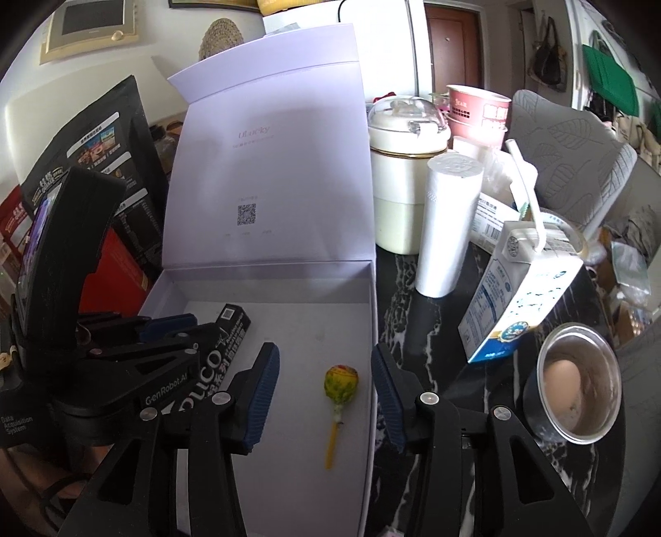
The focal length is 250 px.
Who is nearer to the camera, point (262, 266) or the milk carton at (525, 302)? The milk carton at (525, 302).
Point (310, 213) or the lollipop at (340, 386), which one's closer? The lollipop at (340, 386).
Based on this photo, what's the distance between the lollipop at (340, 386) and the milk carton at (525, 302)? 13.7 cm.
